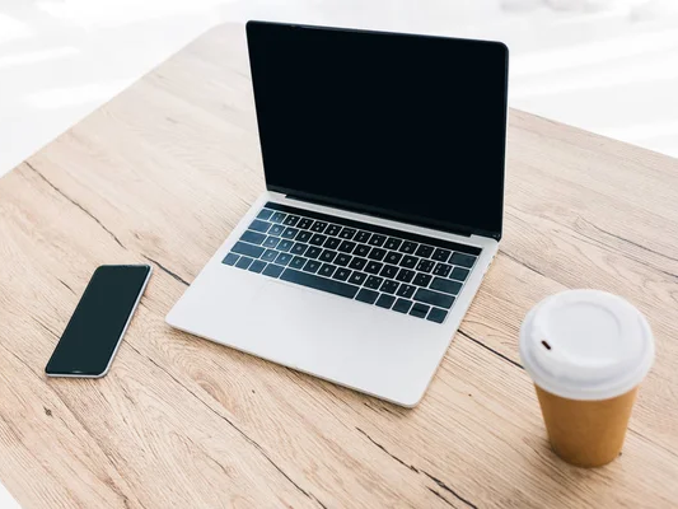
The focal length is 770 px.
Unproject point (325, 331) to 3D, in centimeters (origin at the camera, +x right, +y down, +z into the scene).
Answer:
(-2, 9, 88)

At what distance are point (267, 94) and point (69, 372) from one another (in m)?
0.41

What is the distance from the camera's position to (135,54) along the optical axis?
9.16ft

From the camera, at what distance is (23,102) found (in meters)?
2.61

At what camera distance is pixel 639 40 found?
92.7 inches

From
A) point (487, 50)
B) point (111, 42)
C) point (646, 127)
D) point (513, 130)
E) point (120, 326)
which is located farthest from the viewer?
point (111, 42)

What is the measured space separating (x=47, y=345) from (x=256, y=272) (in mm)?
270

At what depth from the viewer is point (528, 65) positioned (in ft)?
7.74

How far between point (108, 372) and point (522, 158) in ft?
2.02

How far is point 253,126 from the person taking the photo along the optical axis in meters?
1.23

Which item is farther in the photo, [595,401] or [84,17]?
[84,17]

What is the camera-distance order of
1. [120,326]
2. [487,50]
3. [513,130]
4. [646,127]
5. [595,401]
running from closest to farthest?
[595,401] < [487,50] < [120,326] < [513,130] < [646,127]

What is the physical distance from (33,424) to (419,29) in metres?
2.03

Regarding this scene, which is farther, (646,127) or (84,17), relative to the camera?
(84,17)

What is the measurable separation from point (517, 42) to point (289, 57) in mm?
1693

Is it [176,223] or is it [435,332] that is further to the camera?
[176,223]

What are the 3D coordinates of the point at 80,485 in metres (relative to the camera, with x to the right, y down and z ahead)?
(-0.27, 0.24, 0.80)

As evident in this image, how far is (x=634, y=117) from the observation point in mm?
2102

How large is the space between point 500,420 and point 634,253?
0.93ft

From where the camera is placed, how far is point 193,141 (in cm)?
122

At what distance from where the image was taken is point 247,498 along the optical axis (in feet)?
2.52

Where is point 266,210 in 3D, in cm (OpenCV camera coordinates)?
(-10, -6, 104)

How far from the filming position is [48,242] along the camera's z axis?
1.10m
